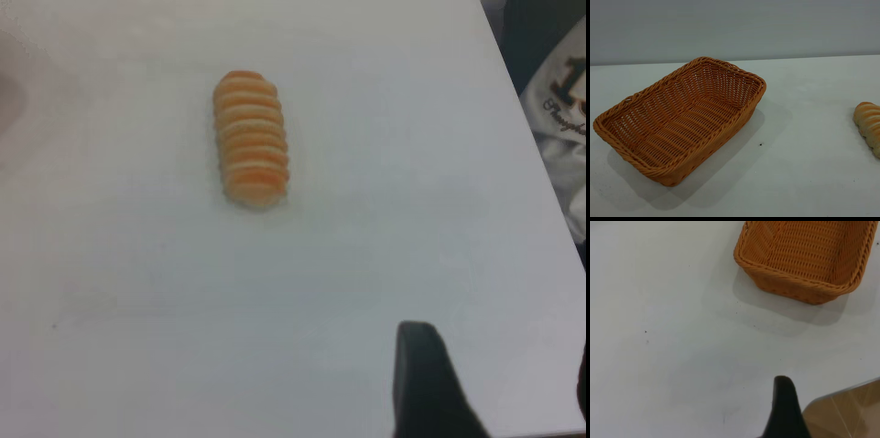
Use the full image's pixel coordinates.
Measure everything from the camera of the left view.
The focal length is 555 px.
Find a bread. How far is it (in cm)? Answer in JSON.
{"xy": [252, 139], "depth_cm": 49.5}
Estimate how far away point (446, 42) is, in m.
0.622
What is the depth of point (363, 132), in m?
0.552
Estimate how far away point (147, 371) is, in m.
0.426
